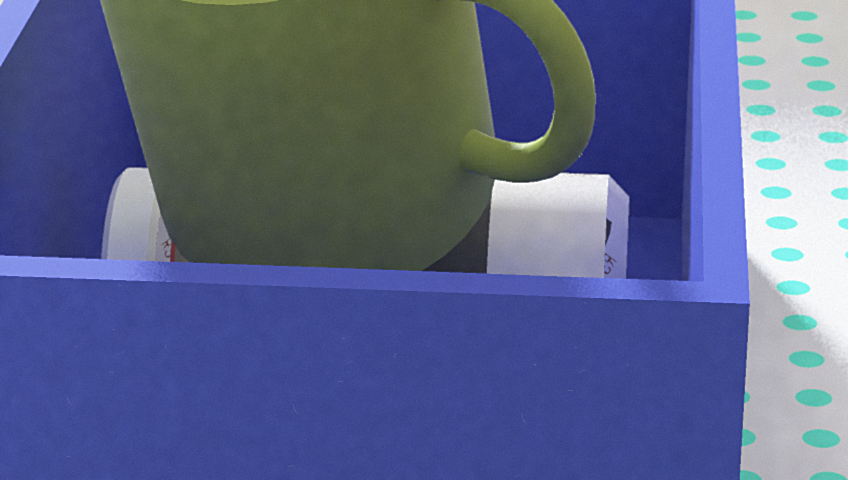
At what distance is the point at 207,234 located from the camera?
68.7cm

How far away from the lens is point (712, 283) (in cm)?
60.0

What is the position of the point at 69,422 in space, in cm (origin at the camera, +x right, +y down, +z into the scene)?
(-8.0, 4.1, 61.8)

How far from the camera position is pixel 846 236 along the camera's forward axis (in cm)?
89.8

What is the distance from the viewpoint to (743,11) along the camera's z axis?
1.081 meters

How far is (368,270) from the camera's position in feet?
1.987

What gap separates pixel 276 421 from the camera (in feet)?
2.013

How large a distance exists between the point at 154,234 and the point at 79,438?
15.4cm

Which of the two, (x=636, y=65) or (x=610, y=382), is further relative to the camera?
(x=636, y=65)

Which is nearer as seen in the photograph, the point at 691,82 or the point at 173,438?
the point at 173,438

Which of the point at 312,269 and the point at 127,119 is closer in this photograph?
the point at 312,269

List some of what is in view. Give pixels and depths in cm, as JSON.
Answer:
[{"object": "mug", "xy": [333, 123], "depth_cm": 64.9}]

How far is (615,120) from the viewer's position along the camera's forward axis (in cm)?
89.0

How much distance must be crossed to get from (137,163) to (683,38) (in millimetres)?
185

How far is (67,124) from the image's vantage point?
79.9cm

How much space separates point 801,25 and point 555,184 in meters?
0.325

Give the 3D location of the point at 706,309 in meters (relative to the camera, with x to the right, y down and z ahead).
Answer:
(0.061, 0.015, 0.592)

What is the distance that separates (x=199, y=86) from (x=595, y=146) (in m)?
0.274
